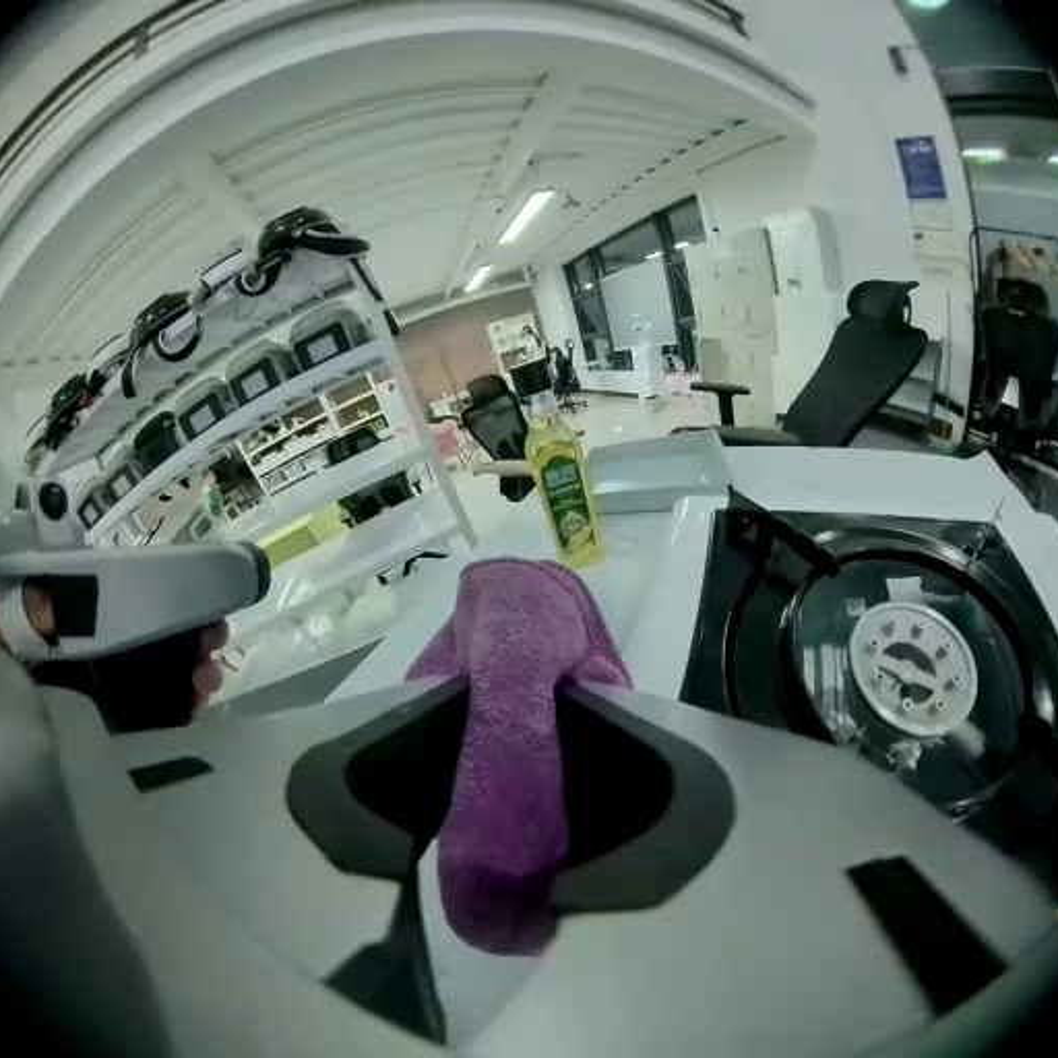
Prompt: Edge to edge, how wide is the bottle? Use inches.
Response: Looks like 1.9 inches.

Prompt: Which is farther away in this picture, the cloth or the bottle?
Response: The bottle lies farther out.

